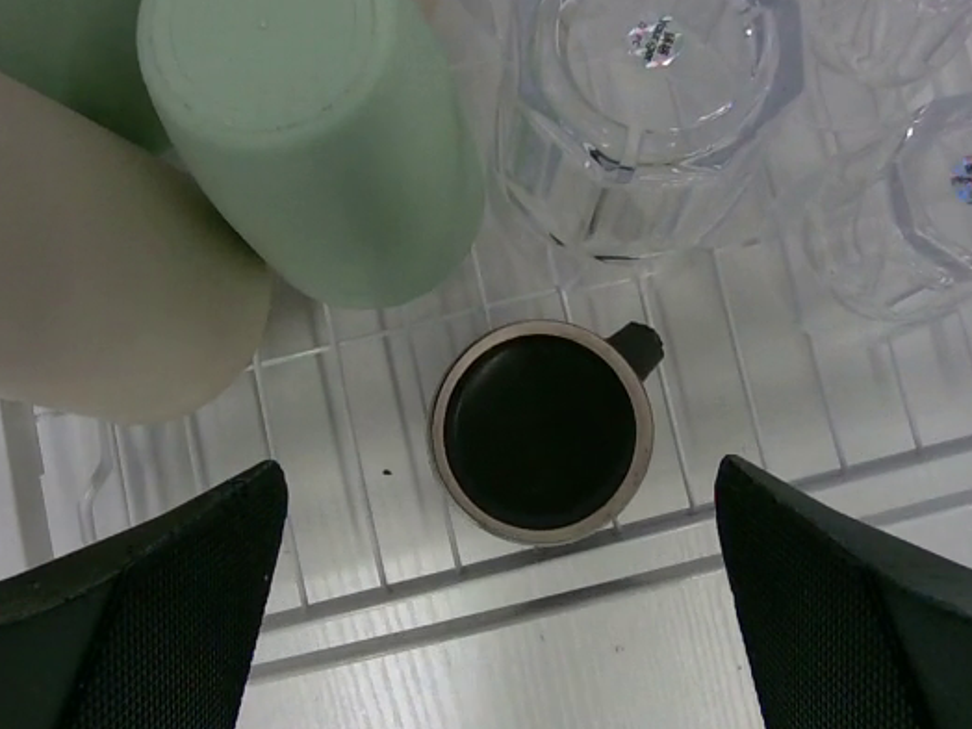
Q: If the beige tumbler at (47, 269) started tipping sideways toward the green tumbler at (316, 112), which side of the beige tumbler at (47, 269), right or left as the camera sees it, would need a brace?
[A] left
[B] right
A: [B] right
Q: Within the frame, could more equal-width items be lined up side by side to the right of the green tumbler at (316, 112) than to its left?
[A] no
[B] yes
A: [B] yes
Q: If I pad the canvas so the beige tumbler at (47, 269) ends up centred, which side needs the extra padding, left or right?
[A] left
[B] right
A: [A] left
